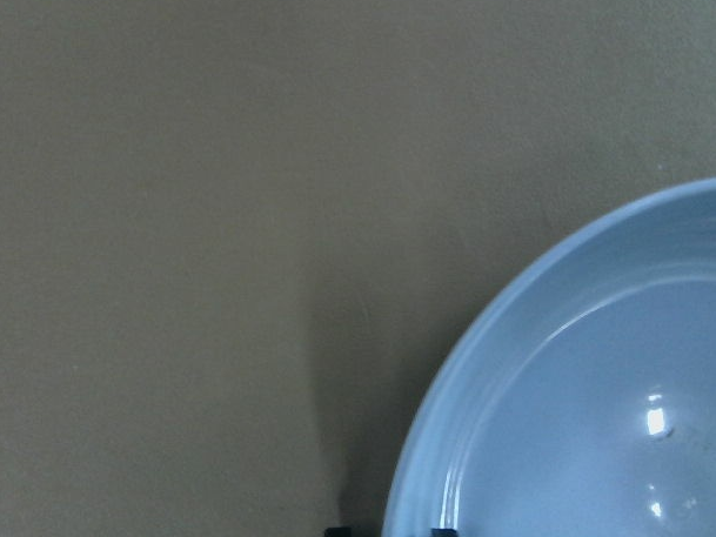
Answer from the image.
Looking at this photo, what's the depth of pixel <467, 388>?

15.5 cm.

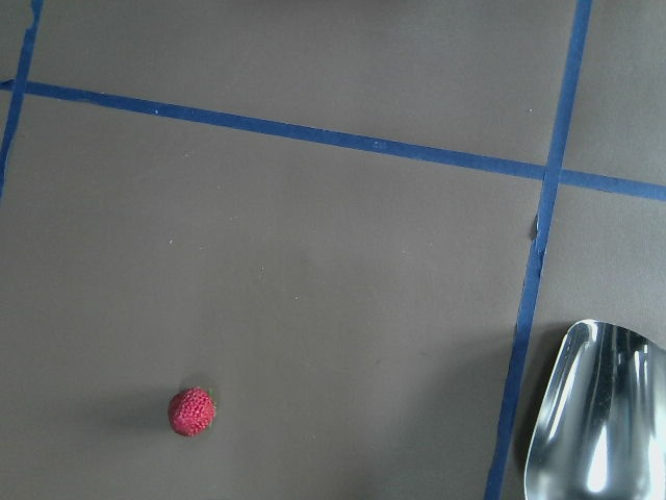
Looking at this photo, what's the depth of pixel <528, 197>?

32.9 cm.

